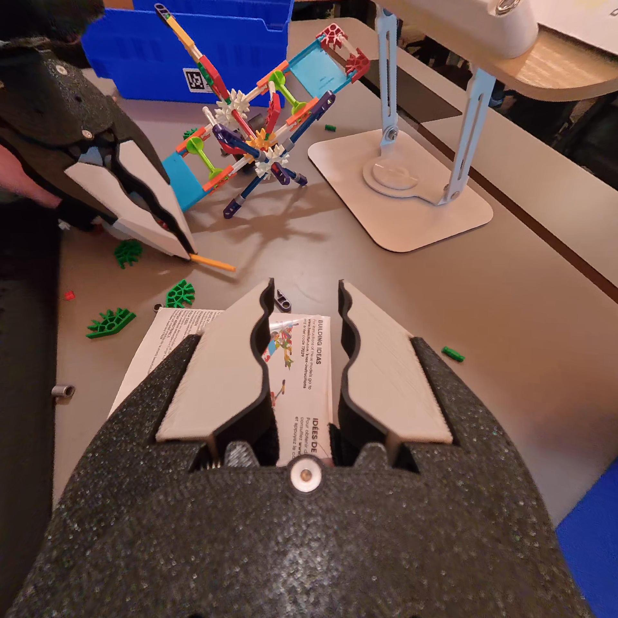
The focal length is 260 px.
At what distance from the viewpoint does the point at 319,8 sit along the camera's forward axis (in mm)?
693

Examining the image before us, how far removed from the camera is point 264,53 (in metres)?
0.37

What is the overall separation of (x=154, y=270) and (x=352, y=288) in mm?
223

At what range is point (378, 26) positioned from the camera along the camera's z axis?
261 millimetres

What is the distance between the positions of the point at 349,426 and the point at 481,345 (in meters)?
0.21

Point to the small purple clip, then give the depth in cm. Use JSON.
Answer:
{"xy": [282, 299], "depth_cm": 24.6}

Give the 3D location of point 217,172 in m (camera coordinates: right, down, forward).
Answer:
(-0.093, -0.140, 0.264)

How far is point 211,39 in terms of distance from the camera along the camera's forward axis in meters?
0.36

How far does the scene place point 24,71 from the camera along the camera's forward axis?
0.554ft

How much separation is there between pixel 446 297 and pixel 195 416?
0.840 ft

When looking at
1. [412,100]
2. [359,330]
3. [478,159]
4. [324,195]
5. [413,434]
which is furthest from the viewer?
[412,100]

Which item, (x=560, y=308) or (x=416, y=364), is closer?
(x=416, y=364)

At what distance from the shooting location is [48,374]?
0.20 metres

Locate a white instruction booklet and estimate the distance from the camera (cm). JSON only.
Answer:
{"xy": [301, 361], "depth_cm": 20.5}

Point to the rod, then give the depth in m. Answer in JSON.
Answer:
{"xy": [214, 263], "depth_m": 0.252}

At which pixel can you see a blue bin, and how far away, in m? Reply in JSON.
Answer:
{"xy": [148, 55], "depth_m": 0.373}

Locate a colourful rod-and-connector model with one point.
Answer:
(254, 133)

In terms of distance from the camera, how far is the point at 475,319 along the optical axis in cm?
24.6

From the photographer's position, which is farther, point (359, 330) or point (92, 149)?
point (92, 149)

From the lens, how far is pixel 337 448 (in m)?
0.18

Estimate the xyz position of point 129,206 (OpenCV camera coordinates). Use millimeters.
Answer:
(-145, -83, 210)

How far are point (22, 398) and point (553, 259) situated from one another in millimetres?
497
